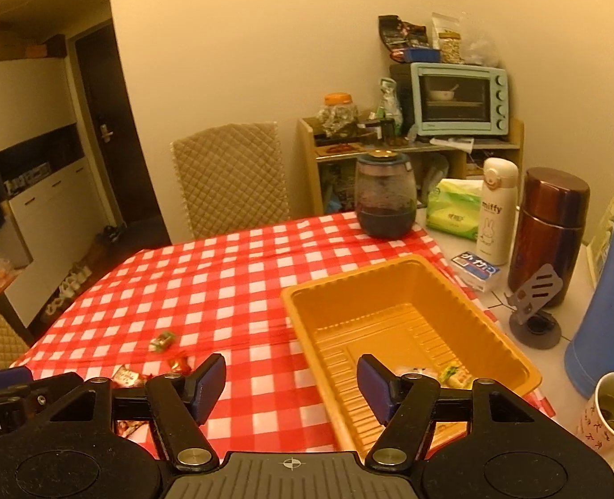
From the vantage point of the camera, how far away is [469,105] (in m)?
1.160

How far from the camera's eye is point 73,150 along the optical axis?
2479 millimetres

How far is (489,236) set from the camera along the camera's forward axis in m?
0.520

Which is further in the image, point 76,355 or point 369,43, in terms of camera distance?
point 369,43

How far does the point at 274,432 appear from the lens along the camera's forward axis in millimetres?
322

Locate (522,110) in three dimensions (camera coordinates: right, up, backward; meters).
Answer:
(0.883, 0.590, -1.070)

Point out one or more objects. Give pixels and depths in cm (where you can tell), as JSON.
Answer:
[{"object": "yellow tray", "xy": [492, 328], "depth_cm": 32.6}, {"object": "blue flask", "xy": [613, 293]}, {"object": "pale packet", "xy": [415, 369]}, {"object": "mug", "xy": [613, 412]}]

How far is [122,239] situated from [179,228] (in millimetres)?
1681

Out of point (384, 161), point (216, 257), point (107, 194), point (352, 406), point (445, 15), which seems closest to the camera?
point (352, 406)

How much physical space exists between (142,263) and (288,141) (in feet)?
3.059

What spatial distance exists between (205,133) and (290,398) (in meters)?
1.109

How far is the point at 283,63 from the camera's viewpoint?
1.290 metres

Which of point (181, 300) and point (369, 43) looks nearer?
point (181, 300)

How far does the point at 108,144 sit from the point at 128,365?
3.109 m

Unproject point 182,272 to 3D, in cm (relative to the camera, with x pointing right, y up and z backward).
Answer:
(-25.4, -4.4, -64.4)

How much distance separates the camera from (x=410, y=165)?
601 millimetres

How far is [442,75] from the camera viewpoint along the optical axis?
1079mm

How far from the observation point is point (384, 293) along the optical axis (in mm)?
470
